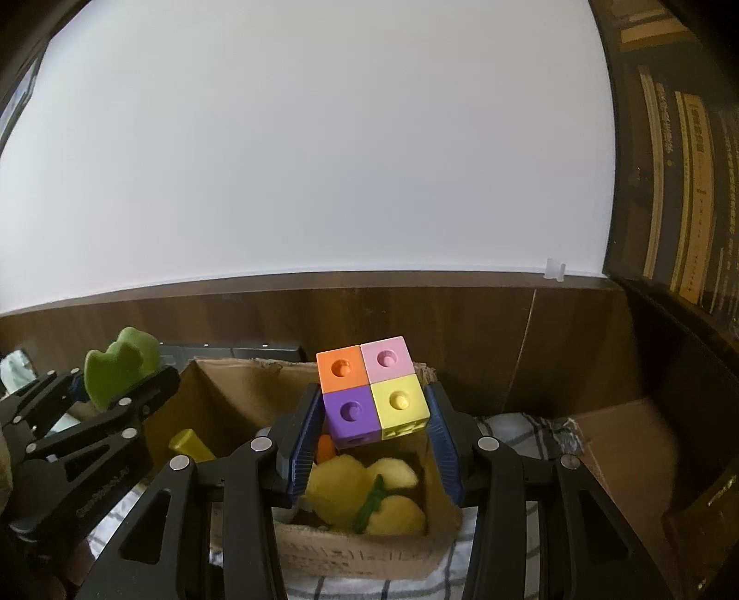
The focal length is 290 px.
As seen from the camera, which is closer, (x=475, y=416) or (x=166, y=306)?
(x=166, y=306)

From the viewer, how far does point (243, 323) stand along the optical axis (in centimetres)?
28.4

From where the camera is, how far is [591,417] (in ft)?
1.069

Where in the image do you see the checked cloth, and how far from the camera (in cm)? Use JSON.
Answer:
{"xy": [507, 427], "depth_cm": 30.6}

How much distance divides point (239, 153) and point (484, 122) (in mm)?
253

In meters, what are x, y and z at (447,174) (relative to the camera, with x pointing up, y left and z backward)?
(0.141, -0.074, -0.247)

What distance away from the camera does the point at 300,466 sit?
7.2cm

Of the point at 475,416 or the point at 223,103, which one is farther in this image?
the point at 475,416

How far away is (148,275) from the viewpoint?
304 millimetres

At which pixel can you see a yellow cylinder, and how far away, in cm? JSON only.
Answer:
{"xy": [189, 446], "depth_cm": 18.4}

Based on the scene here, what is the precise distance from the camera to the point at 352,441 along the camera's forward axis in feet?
0.345

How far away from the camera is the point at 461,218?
0.267 m

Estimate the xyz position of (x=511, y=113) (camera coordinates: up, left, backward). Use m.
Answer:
(0.209, -0.142, -0.209)

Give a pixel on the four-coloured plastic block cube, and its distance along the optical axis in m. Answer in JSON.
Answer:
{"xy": [373, 393], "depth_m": 0.107}

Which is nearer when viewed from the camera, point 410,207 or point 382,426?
point 382,426

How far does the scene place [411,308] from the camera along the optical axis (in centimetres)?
26.8

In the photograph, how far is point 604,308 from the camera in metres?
0.255

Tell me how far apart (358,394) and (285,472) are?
0.154 feet

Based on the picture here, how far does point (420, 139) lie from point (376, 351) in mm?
221

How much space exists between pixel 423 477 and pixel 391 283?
7.42 inches
